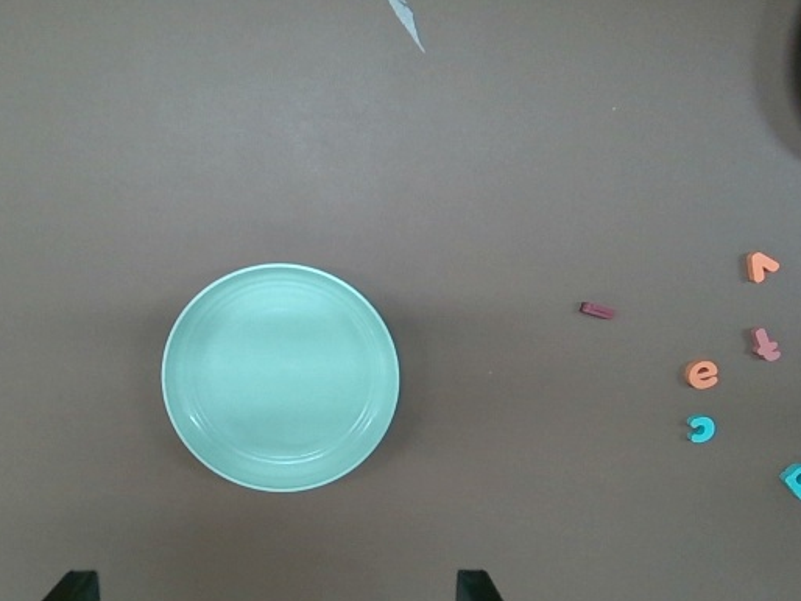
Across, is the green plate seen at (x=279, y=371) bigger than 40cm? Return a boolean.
False
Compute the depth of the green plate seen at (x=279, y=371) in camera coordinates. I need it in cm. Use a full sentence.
The distance between the lens and the green plate seen at (x=279, y=371) is 51.8cm.
